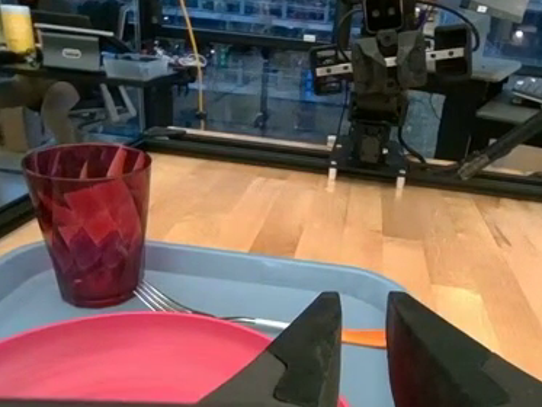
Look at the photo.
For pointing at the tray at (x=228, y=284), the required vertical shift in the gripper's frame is down.
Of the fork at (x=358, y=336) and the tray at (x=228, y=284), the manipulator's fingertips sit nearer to the fork.
